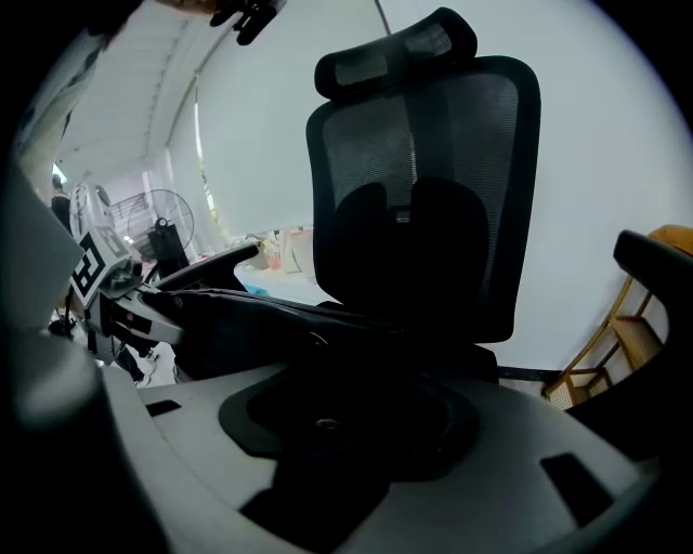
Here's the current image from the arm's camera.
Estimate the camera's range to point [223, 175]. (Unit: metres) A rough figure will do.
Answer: 1.10 metres.
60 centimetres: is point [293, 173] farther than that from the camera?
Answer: Yep.
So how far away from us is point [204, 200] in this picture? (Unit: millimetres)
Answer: 1478 millimetres.
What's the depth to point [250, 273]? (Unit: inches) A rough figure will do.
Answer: 52 inches.
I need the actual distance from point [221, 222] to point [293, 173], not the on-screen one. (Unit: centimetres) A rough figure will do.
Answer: 121 centimetres.
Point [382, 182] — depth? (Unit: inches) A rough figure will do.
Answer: 13 inches.
